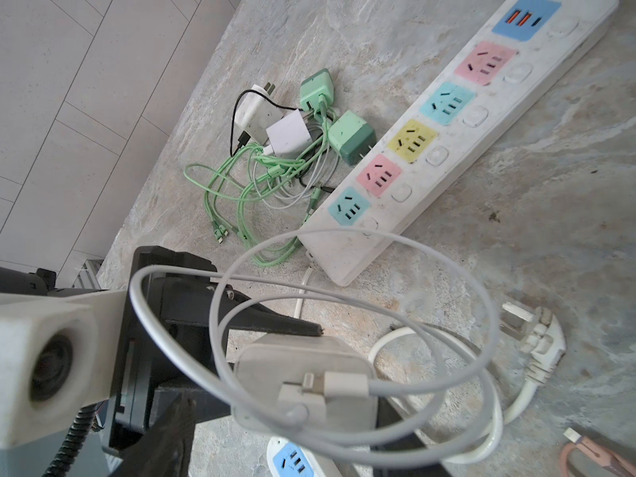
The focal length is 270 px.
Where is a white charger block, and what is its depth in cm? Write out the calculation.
Position in the image: (288, 133)
Edges: (264, 154), (306, 126)
Apparent size = √((306 − 264)² + (154 − 126)²) = 50 px
Real size ≈ 6.6 cm
Distance = focal length × real size ÷ apparent size = 270 × 6.6 ÷ 50 = 35.6 cm
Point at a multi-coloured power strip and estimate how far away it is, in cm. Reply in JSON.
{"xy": [535, 38], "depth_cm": 22.7}
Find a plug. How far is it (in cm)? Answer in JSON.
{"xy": [540, 335], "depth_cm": 18.3}
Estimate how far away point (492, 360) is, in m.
0.217
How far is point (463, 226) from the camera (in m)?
0.250
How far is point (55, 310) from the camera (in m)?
0.078
